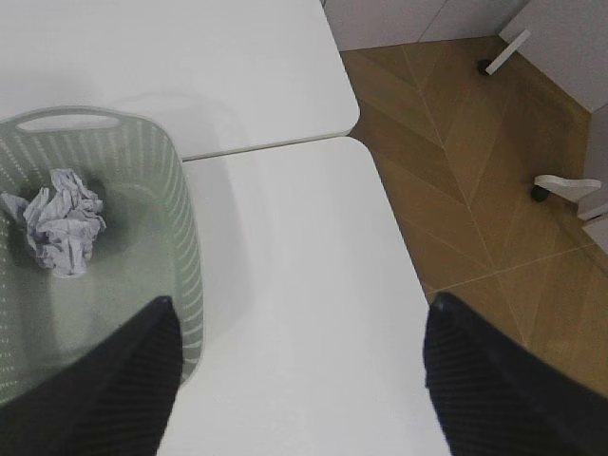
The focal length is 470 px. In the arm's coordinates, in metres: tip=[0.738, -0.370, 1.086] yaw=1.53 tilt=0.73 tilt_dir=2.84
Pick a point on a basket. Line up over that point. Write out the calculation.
Basket: pixel (180, 238)
Going straight down, the gripper lands at: (216, 331)
Gap right in the picture ≈ -0.034 m
Gap up in the picture ≈ 0.077 m
Picture right, in the arm's axes = (cos(yaw), sin(yaw)) = (cos(1.53), sin(1.53)) = (0.041, 0.999)
Picture up, in the arm's axes = (-sin(yaw), cos(yaw)) = (-0.999, 0.041)
Move = gap right × picture right + gap up × picture up = -0.034 × (0.041, 0.999) + 0.077 × (-0.999, 0.041) = (-0.078, -0.031) m
Target = tip + move = (0.738, -0.370) + (-0.078, -0.031) = (0.660, -0.401) m
Length of the move = √((-0.078)² + (-0.031)²) = 0.084 m
Lined up already (within 0.02 m)? 0.084 ≥ 0.02, so no
